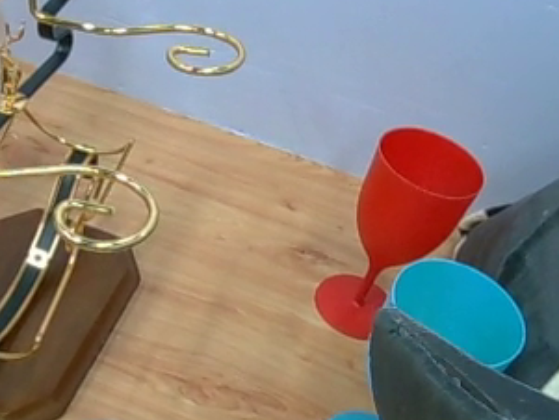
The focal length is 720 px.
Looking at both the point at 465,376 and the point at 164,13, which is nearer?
the point at 465,376

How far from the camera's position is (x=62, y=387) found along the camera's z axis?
49.6cm

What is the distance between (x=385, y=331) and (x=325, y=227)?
0.584m

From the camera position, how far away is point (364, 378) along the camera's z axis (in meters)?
0.594

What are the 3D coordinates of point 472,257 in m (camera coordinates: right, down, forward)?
(0.154, 0.038, 0.596)

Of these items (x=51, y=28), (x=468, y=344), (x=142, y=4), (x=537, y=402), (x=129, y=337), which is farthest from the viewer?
(x=142, y=4)

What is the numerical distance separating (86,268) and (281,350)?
0.173 m

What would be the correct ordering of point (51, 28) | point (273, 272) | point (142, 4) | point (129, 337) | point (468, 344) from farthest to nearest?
point (142, 4), point (273, 272), point (129, 337), point (468, 344), point (51, 28)

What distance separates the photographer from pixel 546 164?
74.4cm

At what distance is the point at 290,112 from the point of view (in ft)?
2.550

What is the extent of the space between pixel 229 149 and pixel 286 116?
0.233ft

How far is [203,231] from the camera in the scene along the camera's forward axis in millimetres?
676

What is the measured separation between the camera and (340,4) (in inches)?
27.43

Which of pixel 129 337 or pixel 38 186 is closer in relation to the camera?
pixel 129 337

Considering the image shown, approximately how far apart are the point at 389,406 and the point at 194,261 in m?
0.515

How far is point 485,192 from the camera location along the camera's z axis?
779mm

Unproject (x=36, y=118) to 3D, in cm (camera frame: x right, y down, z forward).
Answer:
(-25.5, -9.6, 73.9)

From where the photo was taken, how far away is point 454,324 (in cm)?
47.6

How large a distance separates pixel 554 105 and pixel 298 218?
0.263 meters

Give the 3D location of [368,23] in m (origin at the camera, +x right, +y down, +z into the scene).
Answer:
(0.083, -0.176, 0.701)

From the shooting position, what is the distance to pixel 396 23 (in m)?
0.695

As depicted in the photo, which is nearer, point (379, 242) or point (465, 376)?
point (465, 376)

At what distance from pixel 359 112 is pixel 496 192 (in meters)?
0.166
